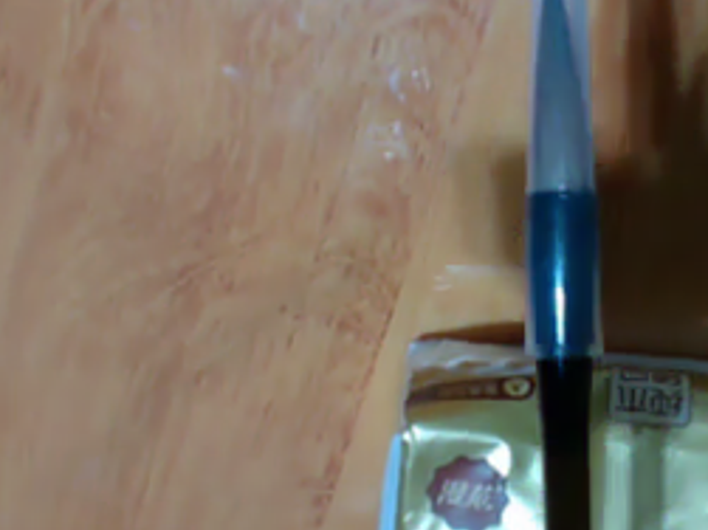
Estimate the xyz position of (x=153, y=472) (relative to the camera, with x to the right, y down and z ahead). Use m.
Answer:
(-0.059, 0.061, 0.375)

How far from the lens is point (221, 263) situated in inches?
13.70

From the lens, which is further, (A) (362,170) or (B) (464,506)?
(A) (362,170)

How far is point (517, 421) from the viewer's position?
0.298 meters

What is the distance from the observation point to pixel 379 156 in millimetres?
330

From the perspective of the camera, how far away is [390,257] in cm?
34.0

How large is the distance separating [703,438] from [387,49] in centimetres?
12.1

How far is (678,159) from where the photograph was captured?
0.319m

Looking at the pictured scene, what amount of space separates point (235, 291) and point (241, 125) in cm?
4.7

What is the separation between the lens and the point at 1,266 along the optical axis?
1.178 ft

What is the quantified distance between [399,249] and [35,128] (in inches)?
4.04

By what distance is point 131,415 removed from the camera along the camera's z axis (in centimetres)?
37.0

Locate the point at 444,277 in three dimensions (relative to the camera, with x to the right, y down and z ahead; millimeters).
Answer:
(24, 3, 339)

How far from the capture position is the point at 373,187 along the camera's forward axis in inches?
13.14

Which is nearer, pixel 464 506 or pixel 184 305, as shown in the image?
pixel 464 506

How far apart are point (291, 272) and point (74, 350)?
0.070m

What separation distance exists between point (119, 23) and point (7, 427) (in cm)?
12.8

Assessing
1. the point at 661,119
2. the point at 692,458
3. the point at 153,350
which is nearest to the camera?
the point at 692,458

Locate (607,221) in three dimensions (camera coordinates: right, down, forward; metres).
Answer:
(0.065, -0.011, 0.327)

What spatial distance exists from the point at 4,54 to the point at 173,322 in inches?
3.33

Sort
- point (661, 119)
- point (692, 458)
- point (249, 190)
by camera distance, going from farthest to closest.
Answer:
point (249, 190) → point (661, 119) → point (692, 458)

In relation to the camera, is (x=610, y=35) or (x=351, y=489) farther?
(x=351, y=489)

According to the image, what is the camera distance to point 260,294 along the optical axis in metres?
0.350
